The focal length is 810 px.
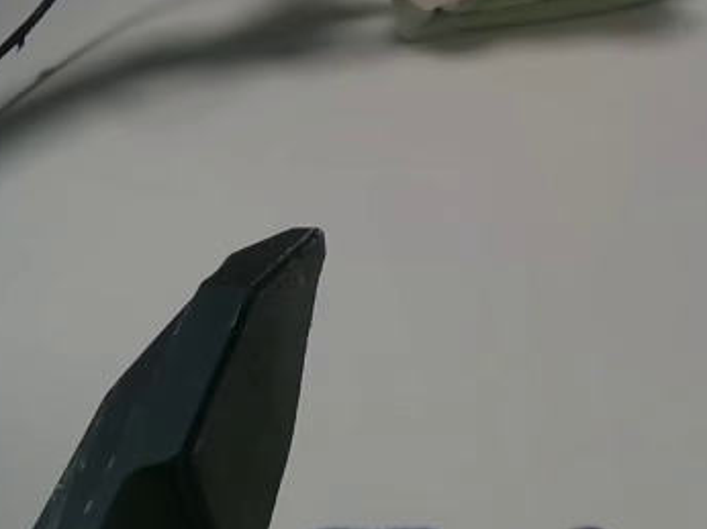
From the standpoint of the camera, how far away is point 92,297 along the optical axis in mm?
340

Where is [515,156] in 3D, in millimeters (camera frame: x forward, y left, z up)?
(362, -75, 50)

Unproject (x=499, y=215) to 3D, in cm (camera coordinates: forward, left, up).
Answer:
(33.1, -6.1, 2.0)

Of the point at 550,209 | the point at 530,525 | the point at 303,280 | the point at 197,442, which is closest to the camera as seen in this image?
the point at 197,442

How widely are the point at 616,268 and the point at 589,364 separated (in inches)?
1.97

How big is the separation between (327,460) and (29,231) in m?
0.198

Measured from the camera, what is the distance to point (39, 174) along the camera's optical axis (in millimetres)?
417

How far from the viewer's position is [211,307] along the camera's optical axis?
0.101 meters

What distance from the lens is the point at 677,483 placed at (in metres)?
0.230

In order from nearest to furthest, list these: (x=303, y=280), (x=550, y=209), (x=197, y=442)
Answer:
(x=197, y=442) < (x=303, y=280) < (x=550, y=209)

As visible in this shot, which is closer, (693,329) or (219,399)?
(219,399)

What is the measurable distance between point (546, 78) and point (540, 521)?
0.829 feet

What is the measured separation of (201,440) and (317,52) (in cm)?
41.1

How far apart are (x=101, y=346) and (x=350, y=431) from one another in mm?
108

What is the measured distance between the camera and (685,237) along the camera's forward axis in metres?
0.305

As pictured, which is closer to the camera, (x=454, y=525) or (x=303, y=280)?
(x=303, y=280)

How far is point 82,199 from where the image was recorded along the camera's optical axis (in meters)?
0.395

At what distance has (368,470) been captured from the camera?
25.5cm

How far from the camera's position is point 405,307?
0.300 metres

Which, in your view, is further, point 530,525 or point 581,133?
point 581,133

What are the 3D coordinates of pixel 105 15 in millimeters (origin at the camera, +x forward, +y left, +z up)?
(559, 169, 171)

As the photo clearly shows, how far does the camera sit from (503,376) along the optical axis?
0.876 ft

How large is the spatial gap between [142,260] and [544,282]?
169 millimetres
